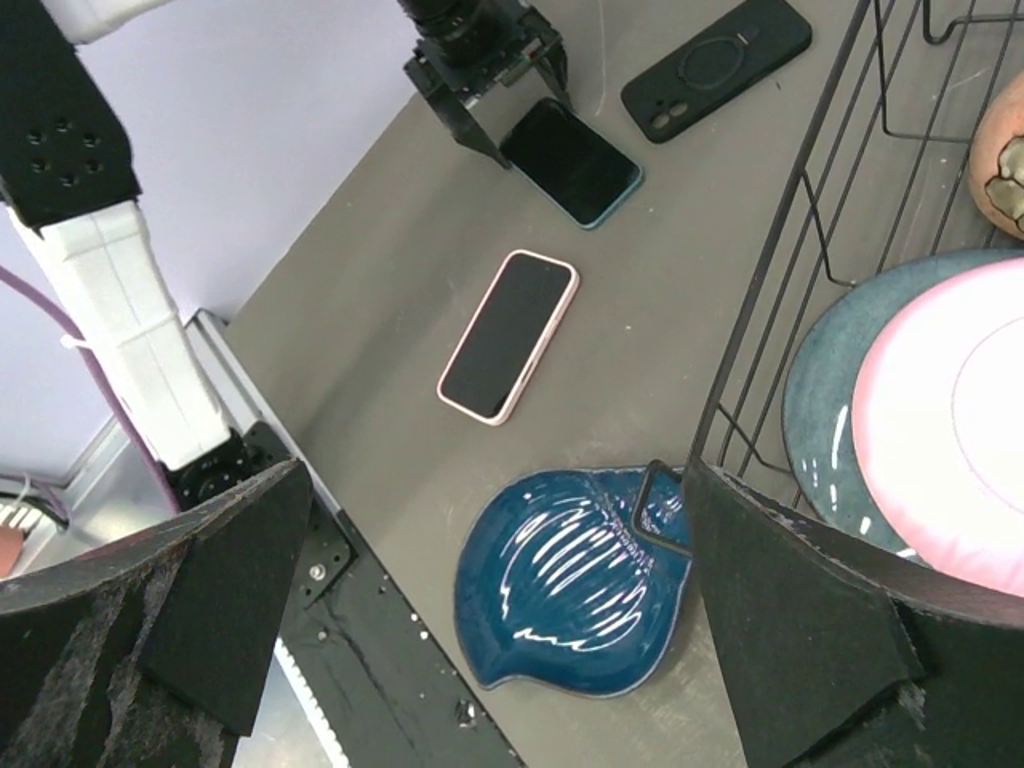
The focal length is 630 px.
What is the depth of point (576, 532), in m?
0.438
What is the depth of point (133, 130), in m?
0.607
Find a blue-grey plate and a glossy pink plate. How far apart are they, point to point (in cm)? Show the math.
Blue-grey plate: at (567, 600), depth ≈ 42.7 cm
Glossy pink plate: at (940, 383), depth ≈ 32.9 cm
Difference across the image ≈ 24.0 cm
Depth difference = 42.7 - 32.9 = 9.8 cm
Straight-line distance = sqrt(difference across the image^2 + depth difference^2) = sqrt(24.0^2 + 9.8^2) = 25.9 cm
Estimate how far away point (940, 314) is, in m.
0.343
